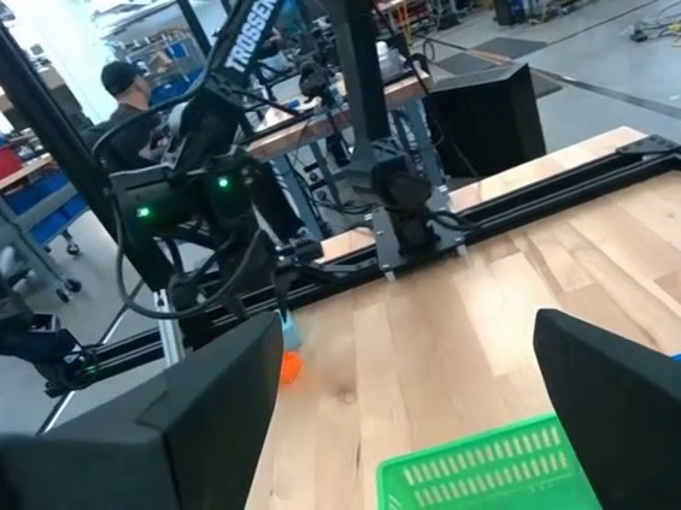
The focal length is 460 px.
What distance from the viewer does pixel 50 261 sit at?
3633 mm

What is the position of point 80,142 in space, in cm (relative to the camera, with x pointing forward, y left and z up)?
(57.7, 31.6, 13.8)

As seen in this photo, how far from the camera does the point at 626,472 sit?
0.238 feet

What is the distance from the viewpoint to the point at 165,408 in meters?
0.063

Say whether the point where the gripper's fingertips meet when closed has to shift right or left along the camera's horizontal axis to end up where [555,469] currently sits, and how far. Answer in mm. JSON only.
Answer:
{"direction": "right", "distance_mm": 141}

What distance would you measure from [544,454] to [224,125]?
42.3cm

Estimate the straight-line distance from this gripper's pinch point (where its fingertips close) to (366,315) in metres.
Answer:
0.498

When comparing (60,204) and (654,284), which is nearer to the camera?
(654,284)

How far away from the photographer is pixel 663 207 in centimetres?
53.4

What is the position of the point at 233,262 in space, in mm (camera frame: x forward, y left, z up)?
(525, 119, -8)

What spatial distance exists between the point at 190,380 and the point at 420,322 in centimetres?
49.4

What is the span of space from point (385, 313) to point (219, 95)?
0.321 meters

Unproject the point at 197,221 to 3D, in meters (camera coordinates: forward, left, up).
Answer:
(0.526, 0.159, 0.038)

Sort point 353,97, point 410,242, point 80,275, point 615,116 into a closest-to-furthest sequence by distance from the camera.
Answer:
point 353,97
point 410,242
point 615,116
point 80,275

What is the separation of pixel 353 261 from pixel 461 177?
7.236ft

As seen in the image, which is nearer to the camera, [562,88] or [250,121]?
[250,121]

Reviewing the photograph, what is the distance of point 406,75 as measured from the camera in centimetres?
185.1

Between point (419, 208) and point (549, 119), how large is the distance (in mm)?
2928

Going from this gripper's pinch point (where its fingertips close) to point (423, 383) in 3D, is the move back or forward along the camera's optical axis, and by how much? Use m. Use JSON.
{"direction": "forward", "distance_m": 0.358}

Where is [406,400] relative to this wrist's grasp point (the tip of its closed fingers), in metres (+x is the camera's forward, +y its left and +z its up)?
(0.348, -0.048, -0.128)

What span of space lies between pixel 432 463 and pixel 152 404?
31.6 centimetres

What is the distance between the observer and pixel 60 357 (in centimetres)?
72.8

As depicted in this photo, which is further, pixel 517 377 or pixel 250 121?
pixel 250 121

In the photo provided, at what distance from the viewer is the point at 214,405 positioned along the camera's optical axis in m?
0.071

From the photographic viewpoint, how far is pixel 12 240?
344.6 cm

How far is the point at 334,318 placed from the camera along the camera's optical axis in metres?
0.630

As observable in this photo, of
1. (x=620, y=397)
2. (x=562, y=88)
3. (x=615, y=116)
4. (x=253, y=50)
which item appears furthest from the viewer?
(x=562, y=88)
